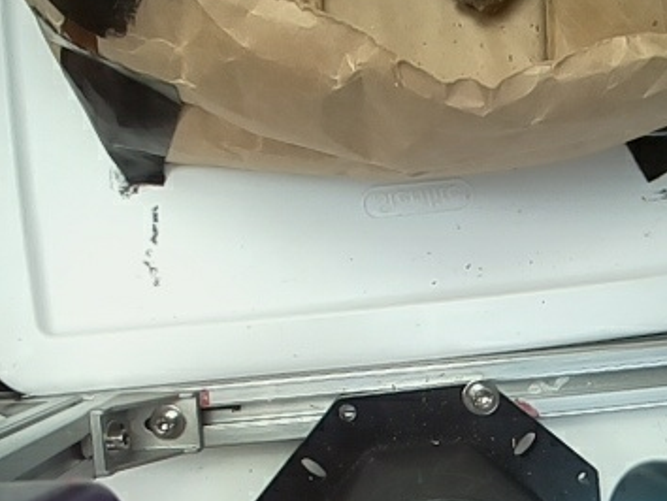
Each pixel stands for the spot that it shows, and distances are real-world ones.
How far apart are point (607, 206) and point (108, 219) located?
0.228m

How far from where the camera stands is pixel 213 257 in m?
0.287

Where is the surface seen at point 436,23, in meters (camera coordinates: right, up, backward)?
(0.046, 0.103, -0.287)

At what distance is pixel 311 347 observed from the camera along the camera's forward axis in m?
0.278

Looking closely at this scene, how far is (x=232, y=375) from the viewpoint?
0.922 ft

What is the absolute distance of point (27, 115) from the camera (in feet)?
0.990

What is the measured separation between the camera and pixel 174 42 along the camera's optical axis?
163 mm

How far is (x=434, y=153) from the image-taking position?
18.5 centimetres

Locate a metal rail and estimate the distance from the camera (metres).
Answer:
[573, 390], 0.265 metres

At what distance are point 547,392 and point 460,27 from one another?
0.553ft

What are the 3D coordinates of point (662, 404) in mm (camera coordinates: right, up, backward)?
(145, -67, -262)

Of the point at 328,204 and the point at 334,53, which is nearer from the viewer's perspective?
the point at 334,53

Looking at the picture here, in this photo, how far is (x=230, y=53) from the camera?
0.522 feet

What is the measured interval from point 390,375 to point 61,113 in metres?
0.198

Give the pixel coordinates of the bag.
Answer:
[404, 59]

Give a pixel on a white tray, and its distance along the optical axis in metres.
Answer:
[404, 268], 0.279 metres

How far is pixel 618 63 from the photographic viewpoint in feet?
0.493

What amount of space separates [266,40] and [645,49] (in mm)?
92
